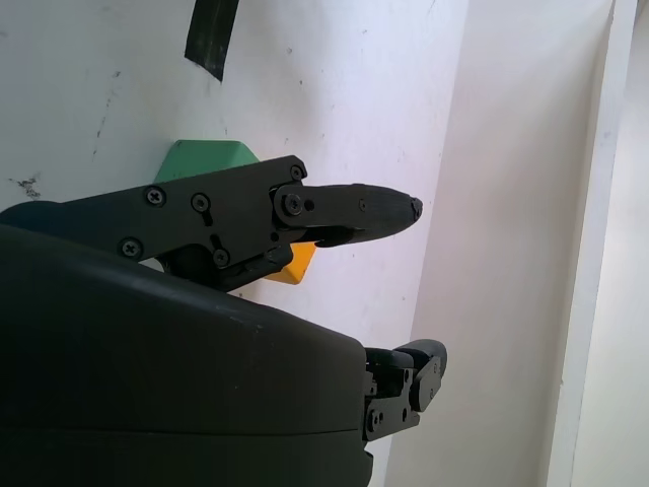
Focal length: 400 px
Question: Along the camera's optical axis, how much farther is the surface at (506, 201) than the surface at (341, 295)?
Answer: Along the optical axis, the surface at (506, 201) lies beyond the surface at (341, 295) by 27.8 centimetres.

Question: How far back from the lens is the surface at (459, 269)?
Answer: The z-distance from the camera to the surface at (459, 269) is 72.4 centimetres.

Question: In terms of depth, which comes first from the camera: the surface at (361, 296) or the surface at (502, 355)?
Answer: For the surface at (361, 296) versus the surface at (502, 355), closer to the camera is the surface at (361, 296).

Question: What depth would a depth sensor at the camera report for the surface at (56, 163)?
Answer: From the lens, the surface at (56, 163) is about 16.0 centimetres away.

